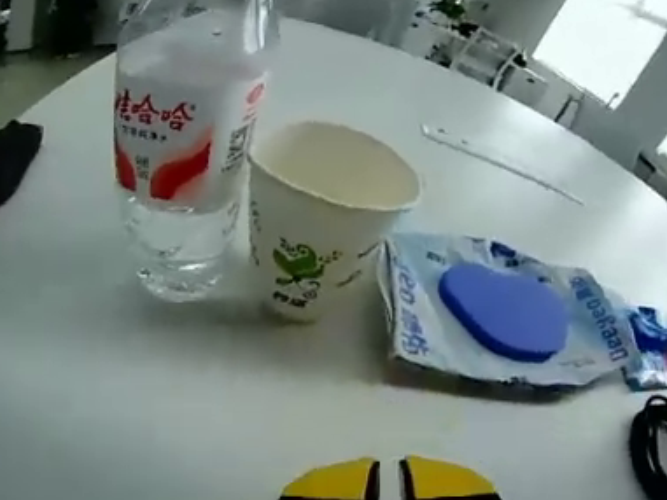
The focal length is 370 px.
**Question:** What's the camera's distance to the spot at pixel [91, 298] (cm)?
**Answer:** 16.0cm from the camera.

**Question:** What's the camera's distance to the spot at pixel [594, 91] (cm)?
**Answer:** 271.4cm from the camera.

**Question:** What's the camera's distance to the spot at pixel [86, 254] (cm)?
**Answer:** 17.6cm from the camera.

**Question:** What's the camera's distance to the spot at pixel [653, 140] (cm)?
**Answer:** 199.1cm from the camera.

